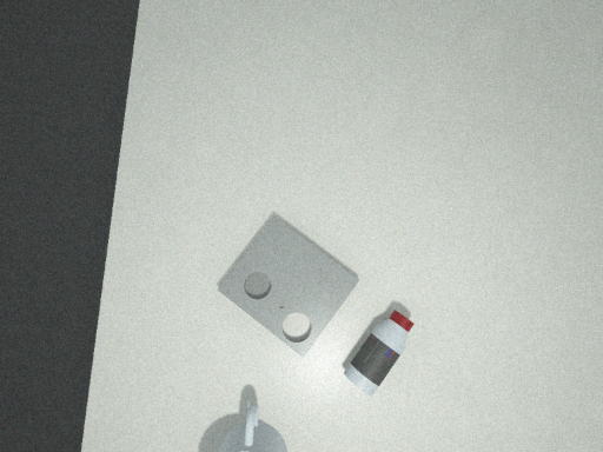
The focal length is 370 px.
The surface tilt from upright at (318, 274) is 90 degrees.
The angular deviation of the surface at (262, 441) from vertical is 0 degrees.
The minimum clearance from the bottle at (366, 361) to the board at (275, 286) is 50 millimeters.
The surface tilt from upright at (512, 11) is 90 degrees.
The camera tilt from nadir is 7 degrees.
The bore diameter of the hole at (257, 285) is 36 millimeters.
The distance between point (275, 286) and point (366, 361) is 146 millimeters.
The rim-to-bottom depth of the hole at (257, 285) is 13 millimeters.
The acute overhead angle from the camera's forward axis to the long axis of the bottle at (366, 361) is 36 degrees.
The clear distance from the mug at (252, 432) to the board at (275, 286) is 75 millimeters.
